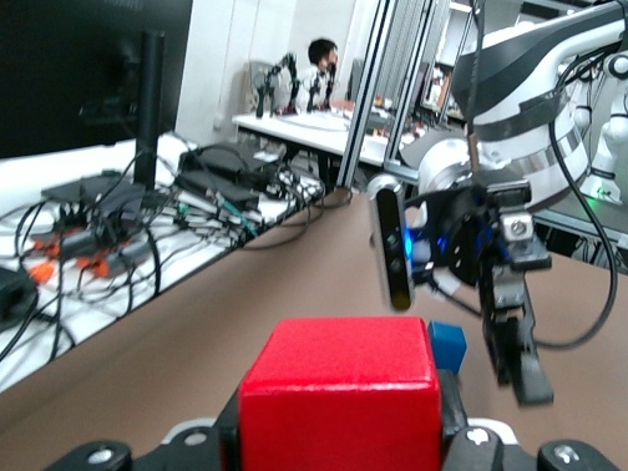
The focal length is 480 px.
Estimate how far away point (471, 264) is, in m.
0.398
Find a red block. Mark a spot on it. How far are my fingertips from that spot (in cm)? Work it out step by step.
Where the fingertips would meet: pixel (348, 394), depth ≈ 16.4 cm
Red block: pixel (340, 394), depth ≈ 10.8 cm
Forward = object depth − fingertip depth = 10.8 − 16.4 = -5.6 cm
Right of the fingertips ≈ 0.2 cm
Down from the fingertips ≈ -2.1 cm
Total distance = √(forward² + right² + down²) = √((-5.6)² + 0.2² + (-2.1)²) = 6.0 cm
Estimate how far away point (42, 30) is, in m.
0.734
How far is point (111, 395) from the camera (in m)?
0.488
